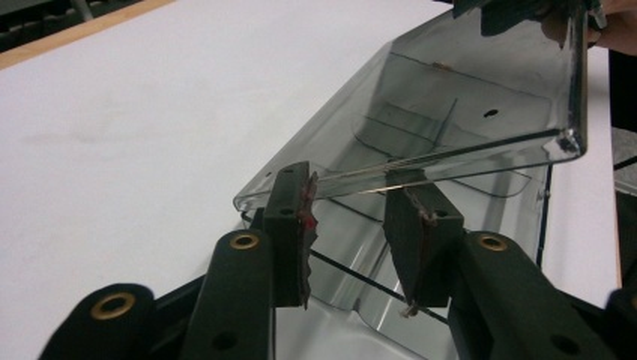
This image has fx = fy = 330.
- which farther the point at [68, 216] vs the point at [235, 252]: point at [68, 216]
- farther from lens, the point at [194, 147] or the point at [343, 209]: point at [194, 147]
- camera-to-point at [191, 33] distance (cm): 36.6
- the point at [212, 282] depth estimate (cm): 6.0
